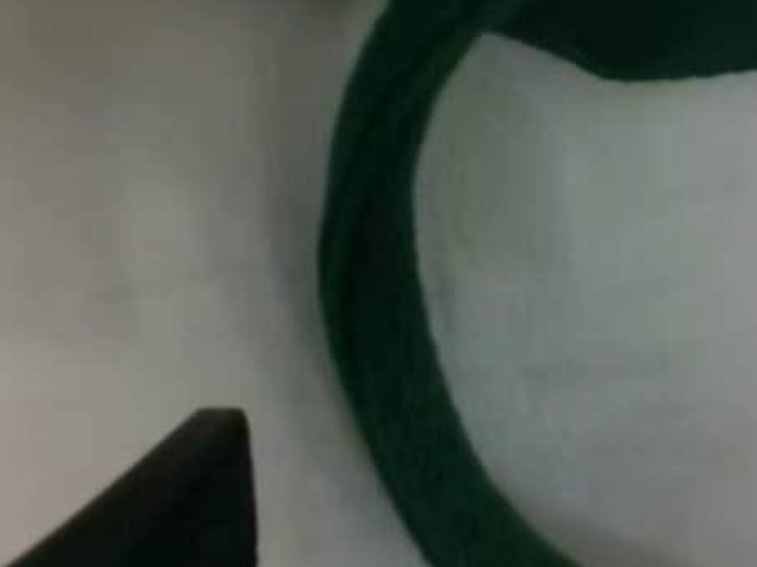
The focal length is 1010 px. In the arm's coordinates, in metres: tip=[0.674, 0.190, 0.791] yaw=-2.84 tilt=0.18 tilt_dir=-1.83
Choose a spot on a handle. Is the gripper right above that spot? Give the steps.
Handle: pixel (371, 307)
Going straight down, the gripper lands at: (483, 341)
Error right in the picture: about -0.019 m
Error up in the picture: about 0.007 m
Picture right, in the arm's axes = (cos(yaw), sin(yaw)) = (cos(-2.84), sin(-2.84)) = (-0.955, -0.297)
Picture up, in the arm's axes = (-sin(yaw), cos(yaw)) = (0.297, -0.955)
Move = error right * picture right + error up * picture up = -0.019 * (-0.955, -0.297) + 0.007 * (0.297, -0.955) = (0.020, -0.001) m
New position = tip + move = (0.674, 0.190) + (0.020, -0.001) = (0.694, 0.189) m
Distance to move = sqrt(0.020^2 + (-0.001)^2) = 0.02002 m
Lined up (within 0.02 m)? 0.02002 >= 0.02, so no
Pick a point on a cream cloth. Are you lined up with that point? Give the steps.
Cream cloth: pixel (665, 274)
Going straight down, the gripper lands at: (483, 341)
Error right in the picture: about 0.030 m
Error up in the picture: about 0.011 m
Picture right, in the arm's axes = (cos(yaw), sin(yaw)) = (cos(-2.84), sin(-2.84)) = (-0.955, -0.297)
Picture up, in the arm's axes = (-sin(yaw), cos(yaw)) = (0.297, -0.955)
Move = error right * picture right + error up * picture up = 0.030 * (-0.955, -0.297) + 0.011 * (0.297, -0.955) = (-0.025, -0.019) m
New position = tip + move = (0.674, 0.190) + (-0.025, -0.019) = (0.649, 0.171) m
Distance to move = sqrt((-0.025)^2 + (-0.019)^2) = 0.031 m
Lined up (within 0.02 m)? 0.031 >= 0.02, so no
